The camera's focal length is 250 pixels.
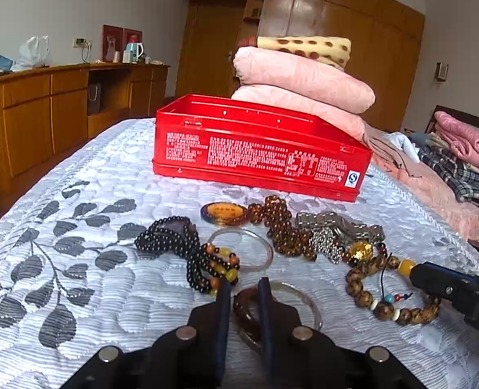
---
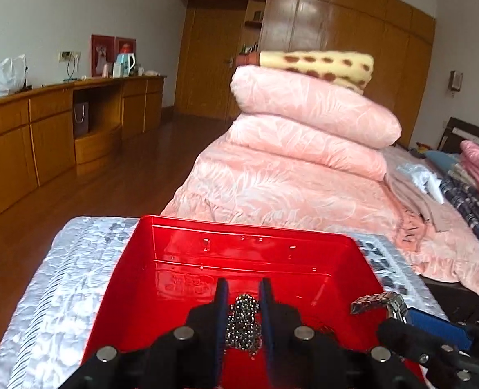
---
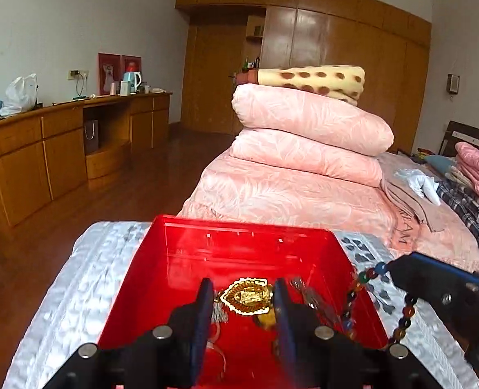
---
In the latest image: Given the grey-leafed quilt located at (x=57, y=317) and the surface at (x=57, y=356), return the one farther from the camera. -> grey-leafed quilt located at (x=57, y=317)
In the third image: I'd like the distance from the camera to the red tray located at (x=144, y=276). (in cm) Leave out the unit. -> 26.3
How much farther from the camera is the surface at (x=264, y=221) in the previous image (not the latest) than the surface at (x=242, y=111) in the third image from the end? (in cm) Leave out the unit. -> 29.6
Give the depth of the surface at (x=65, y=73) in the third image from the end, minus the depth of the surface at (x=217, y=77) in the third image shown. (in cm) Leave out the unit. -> -248.4
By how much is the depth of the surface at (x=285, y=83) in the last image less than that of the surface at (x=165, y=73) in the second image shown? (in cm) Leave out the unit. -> 243.8
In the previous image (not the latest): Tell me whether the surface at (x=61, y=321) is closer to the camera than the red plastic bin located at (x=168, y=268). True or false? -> true
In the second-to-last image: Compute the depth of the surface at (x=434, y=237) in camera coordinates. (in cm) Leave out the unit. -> 67.4
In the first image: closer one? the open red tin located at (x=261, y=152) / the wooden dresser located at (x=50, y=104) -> open red tin
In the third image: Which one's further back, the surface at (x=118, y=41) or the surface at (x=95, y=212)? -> surface at (x=118, y=41)
